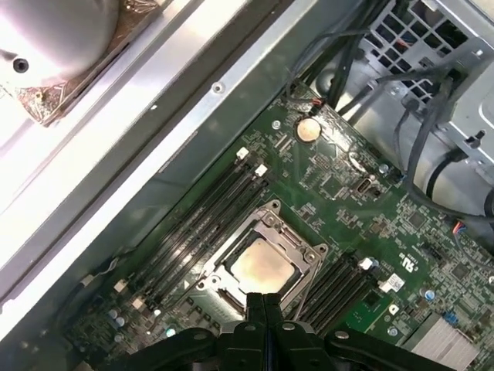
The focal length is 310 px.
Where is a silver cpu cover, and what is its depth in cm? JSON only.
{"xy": [265, 258], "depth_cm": 25.5}
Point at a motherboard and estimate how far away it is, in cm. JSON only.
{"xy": [301, 214], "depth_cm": 26.5}
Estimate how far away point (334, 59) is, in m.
0.28
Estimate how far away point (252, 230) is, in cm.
25.9
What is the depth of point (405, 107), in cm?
28.1
